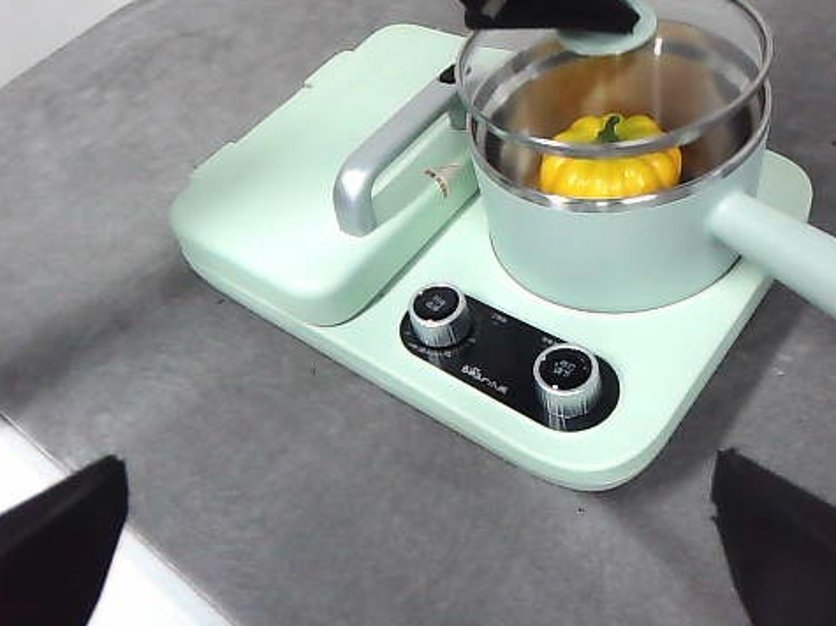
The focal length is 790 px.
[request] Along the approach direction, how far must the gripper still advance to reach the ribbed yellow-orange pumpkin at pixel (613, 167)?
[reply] ~29.4 cm.
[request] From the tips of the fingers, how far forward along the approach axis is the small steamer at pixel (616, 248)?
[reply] ~27.6 cm.
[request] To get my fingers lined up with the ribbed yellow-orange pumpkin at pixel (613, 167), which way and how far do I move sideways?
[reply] Right 9.8 cm.
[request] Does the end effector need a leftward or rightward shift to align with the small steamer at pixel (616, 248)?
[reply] Right.
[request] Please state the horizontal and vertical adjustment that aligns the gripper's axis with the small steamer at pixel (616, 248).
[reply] Right 10.0 cm, down 5.4 cm.
